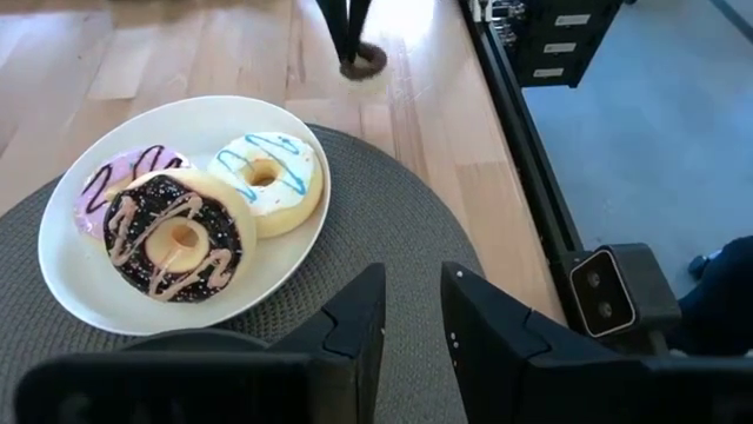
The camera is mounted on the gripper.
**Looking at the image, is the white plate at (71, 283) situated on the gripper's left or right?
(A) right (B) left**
(B)

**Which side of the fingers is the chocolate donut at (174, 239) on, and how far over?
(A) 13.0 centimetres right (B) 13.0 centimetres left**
(B)

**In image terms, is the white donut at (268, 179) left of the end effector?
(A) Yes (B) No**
(A)

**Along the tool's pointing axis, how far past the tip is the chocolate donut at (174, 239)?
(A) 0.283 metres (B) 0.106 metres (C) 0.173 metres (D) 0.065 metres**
(B)

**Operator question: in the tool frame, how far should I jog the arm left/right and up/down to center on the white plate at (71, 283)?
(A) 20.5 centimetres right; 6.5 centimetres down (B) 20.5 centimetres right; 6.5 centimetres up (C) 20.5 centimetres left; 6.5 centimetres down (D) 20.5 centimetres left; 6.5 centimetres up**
(C)

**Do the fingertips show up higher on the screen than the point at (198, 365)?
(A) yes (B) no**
(A)

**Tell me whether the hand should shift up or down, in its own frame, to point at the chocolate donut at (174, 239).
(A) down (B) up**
(A)

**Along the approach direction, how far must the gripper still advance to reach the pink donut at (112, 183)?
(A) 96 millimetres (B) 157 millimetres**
(B)

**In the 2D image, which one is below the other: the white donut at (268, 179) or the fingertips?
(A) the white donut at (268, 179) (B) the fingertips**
(B)

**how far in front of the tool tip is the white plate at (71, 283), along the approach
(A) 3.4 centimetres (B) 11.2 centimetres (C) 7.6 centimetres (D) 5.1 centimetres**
(B)

